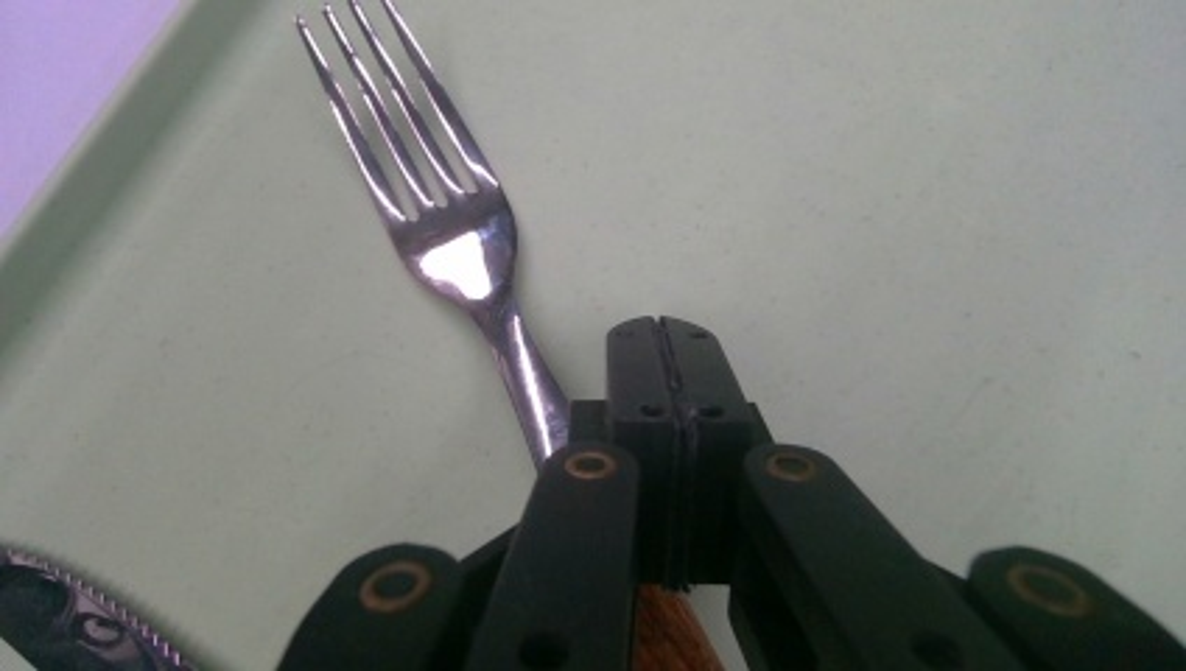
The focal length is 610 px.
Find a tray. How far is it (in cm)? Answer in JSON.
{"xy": [865, 183], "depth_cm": 12.7}
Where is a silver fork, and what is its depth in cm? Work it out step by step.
Pixel: (443, 208)
Edges: (398, 251), (505, 198)
Size in the image = sqrt((505 - 398)**2 + (251 - 198)**2) = 119 px
Physical size ~ 2.4 cm
Depth = focal length * physical size / size in the image = 610 * 2.4 / 119 = 12.3 cm
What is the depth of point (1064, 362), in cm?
11.8
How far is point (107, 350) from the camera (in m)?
0.118
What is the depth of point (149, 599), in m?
0.108
